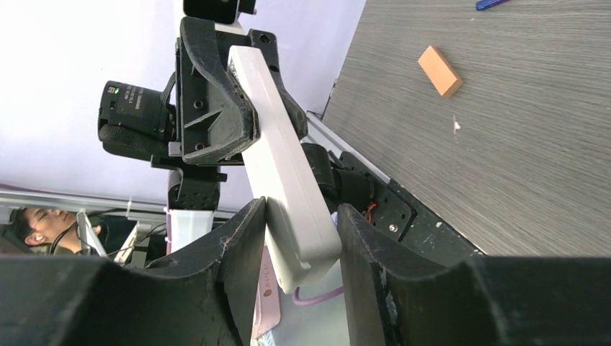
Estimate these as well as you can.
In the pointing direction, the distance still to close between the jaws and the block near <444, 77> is 9.6 inches.
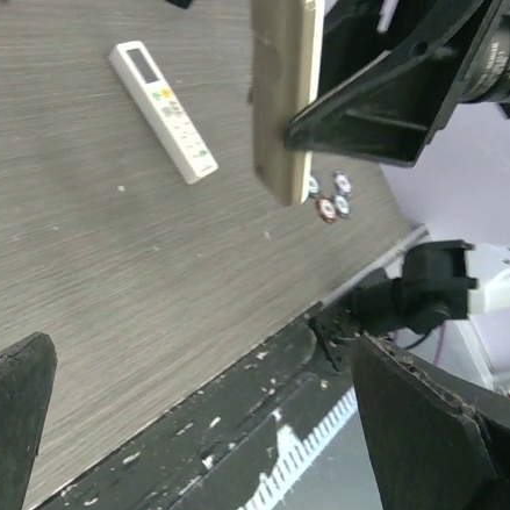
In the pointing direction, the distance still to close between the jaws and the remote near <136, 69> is 15.3 inches.
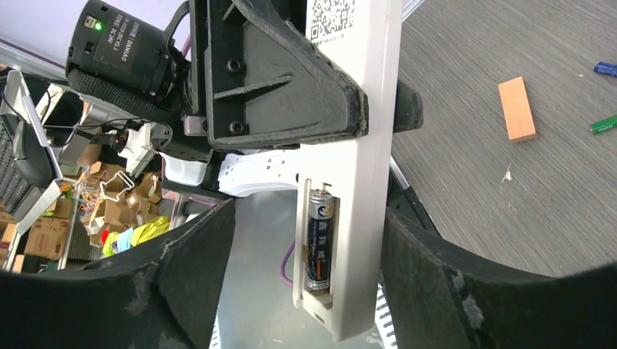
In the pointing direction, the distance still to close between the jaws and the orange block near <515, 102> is 8.3 inches.
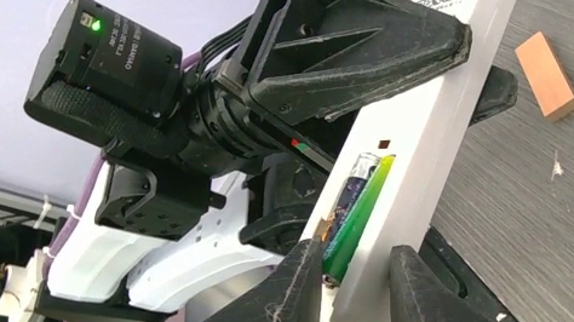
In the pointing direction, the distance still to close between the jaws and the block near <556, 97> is 8.7 inches.
